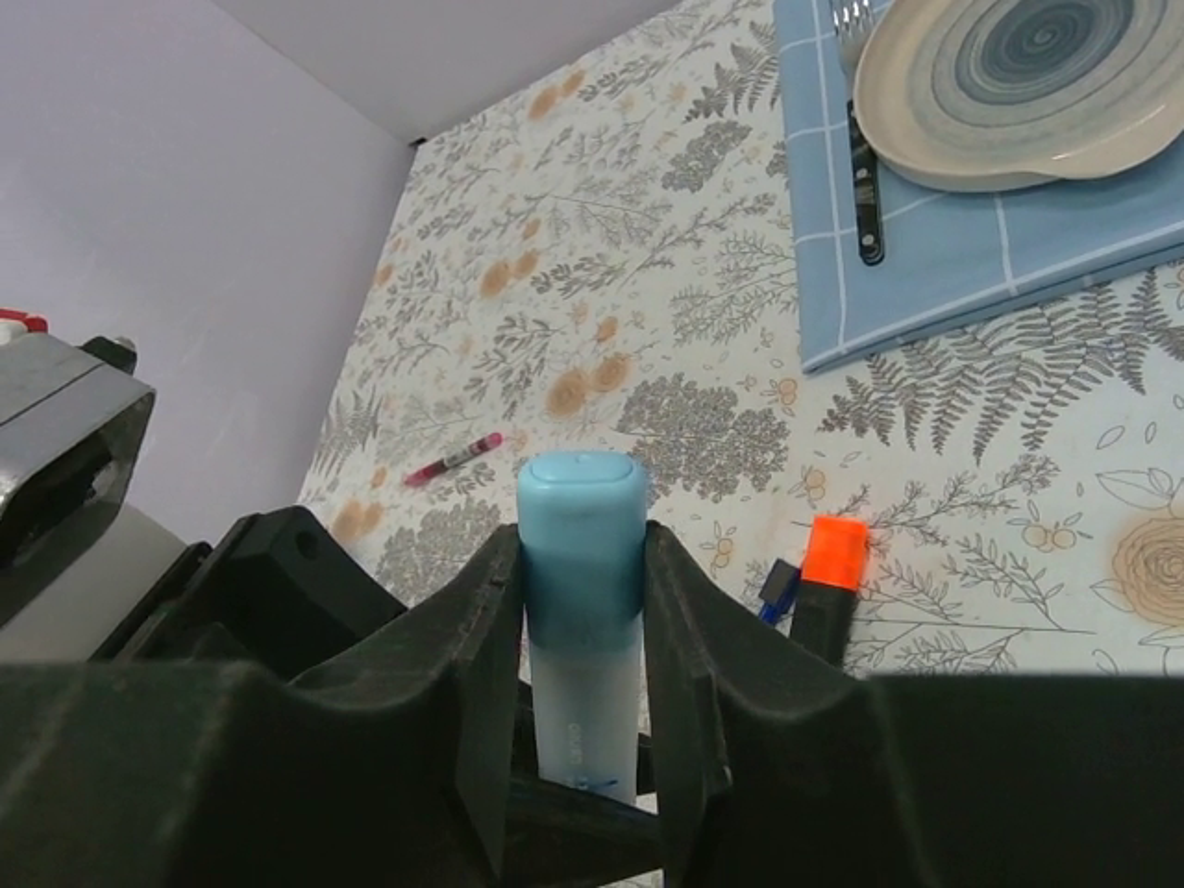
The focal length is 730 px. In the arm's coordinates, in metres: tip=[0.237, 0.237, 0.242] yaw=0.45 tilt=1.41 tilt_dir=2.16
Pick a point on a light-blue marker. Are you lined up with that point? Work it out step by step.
Light-blue marker: at (581, 500)
Going straight down, the gripper lands at: (958, 690)
Gap right in the image ≈ 0.017 m (measured in the arm's xy plane; from this camera angle, the point appears left of the landing spot)
Gap up in the image ≈ -0.002 m
Image right, in the arm's axes = (cos(yaw), sin(yaw)) = (cos(0.45), sin(0.45)) = (0.900, 0.435)
Image up, in the arm's axes = (-sin(yaw), cos(yaw)) = (-0.435, 0.900)
Move = gap right * image right + gap up * image up = 0.017 * (0.900, 0.435) + (-0.002) * (-0.435, 0.900) = (0.016, 0.006) m
New position = tip + move = (0.237, 0.237) + (0.016, 0.006) = (0.253, 0.243) m
Length of the move = sqrt(0.016^2 + 0.006^2) = 0.017 m
Lined up (within 0.02 m)? 0.017 < 0.02, so yes
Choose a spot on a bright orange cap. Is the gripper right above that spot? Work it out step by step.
Bright orange cap: at (837, 554)
Going straight down, the gripper lands at: (958, 690)
Gap right in the image ≈ -0.036 m
Gap up in the image ≈ 0.064 m
Image right, in the arm's axes = (cos(yaw), sin(yaw)) = (cos(0.45), sin(0.45)) = (0.900, 0.435)
Image up, in the arm's axes = (-sin(yaw), cos(yaw)) = (-0.435, 0.900)
Move = gap right * image right + gap up * image up = -0.036 * (0.900, 0.435) + 0.064 * (-0.435, 0.900) = (-0.060, 0.042) m
New position = tip + move = (0.237, 0.237) + (-0.060, 0.042) = (0.177, 0.279) m
Length of the move = sqrt((-0.060)^2 + 0.042^2) = 0.073 m
Lined up (within 0.02 m)? 0.073 >= 0.02, so no
